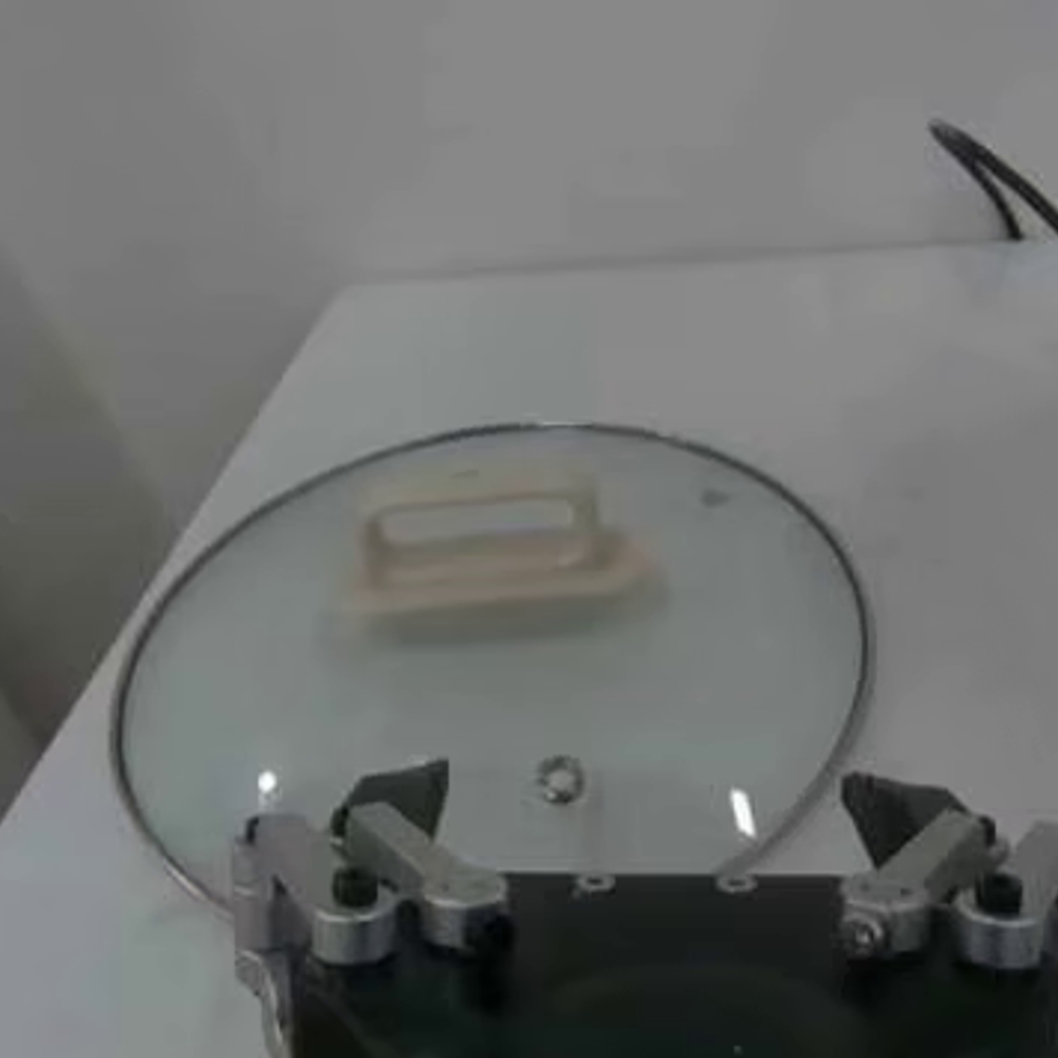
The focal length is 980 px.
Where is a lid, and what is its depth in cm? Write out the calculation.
Location: (548, 604)
Opposite edges: (124, 675), (869, 633)
Size in pixels = √((869 - 124)² + (675 - 633)²) = 746 px
Physical size ≈ 27.6 cm
Depth = focal length × physical size / size in pixels = 980 × 27.6 / 746 = 36.3 cm
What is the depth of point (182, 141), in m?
0.599
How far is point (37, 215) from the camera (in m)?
0.626
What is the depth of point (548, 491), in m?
0.336
